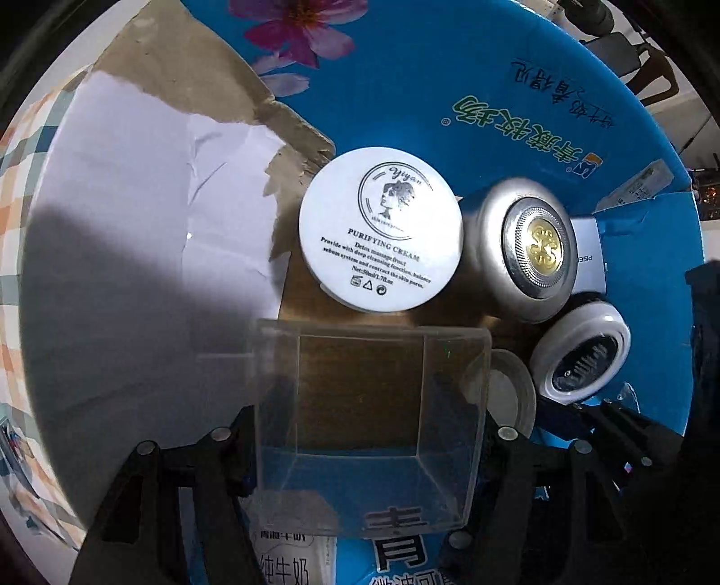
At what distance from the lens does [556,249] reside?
0.10 metres

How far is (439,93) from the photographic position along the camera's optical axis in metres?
0.09

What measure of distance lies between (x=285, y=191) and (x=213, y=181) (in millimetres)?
39

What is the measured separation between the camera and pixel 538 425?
0.438ft

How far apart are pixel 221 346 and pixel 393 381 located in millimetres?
84

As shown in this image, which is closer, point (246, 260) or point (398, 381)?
point (246, 260)

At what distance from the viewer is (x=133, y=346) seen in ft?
0.21

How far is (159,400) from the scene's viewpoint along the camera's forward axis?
0.252 feet

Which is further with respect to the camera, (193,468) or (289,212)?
(289,212)

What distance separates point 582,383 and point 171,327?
21.6 centimetres

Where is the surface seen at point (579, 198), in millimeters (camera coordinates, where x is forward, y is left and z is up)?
(137, -151, 75)

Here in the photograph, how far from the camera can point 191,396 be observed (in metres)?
0.10

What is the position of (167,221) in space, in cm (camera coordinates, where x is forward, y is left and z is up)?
(7.3, 6.5, 2.8)

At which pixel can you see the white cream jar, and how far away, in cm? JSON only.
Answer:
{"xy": [382, 236], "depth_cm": 10.1}

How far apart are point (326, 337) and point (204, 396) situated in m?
0.07

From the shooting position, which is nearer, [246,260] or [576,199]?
[246,260]

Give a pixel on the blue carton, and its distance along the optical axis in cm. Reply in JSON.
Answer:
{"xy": [517, 149], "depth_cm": 11.0}

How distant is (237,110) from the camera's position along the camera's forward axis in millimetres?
82

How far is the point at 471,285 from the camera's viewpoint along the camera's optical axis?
0.11 metres
